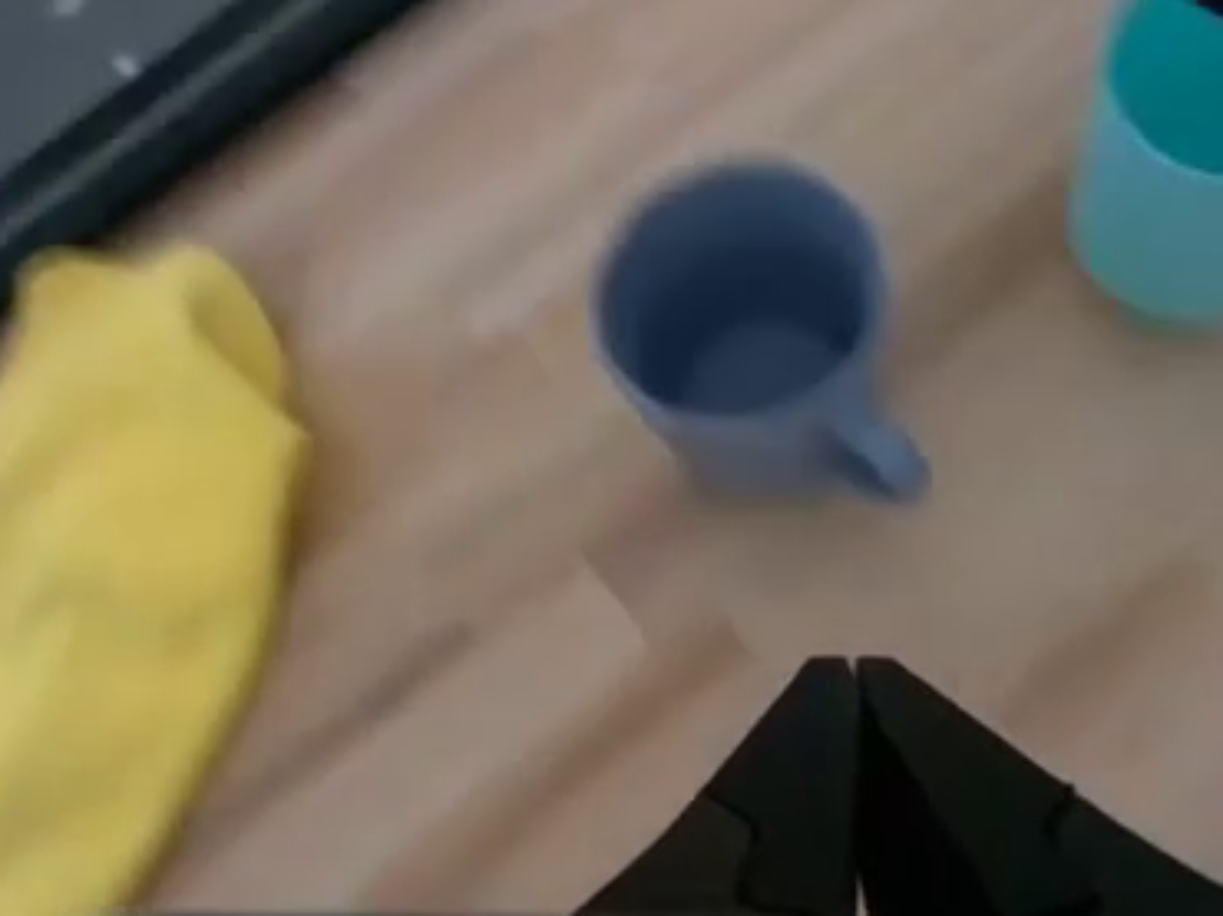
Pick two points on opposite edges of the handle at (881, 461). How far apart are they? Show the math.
Real size ~ 3.2 cm
Edge pixels: (841, 421), (918, 498)
Size in pixels = sqrt((918 - 841)**2 + (498 - 421)**2) = 109 px
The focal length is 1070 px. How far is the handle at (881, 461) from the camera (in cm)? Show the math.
Depth = focal length * real size / size in pixels = 1070 * 3.2 / 109 = 31.4 cm
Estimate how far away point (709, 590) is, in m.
0.392
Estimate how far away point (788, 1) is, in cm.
45.7
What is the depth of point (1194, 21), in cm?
32.5
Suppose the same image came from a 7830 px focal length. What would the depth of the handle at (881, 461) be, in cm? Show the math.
Depth = focal length * real size / size in pixels = 7830 * 3.2 / 109 = 229.9 cm
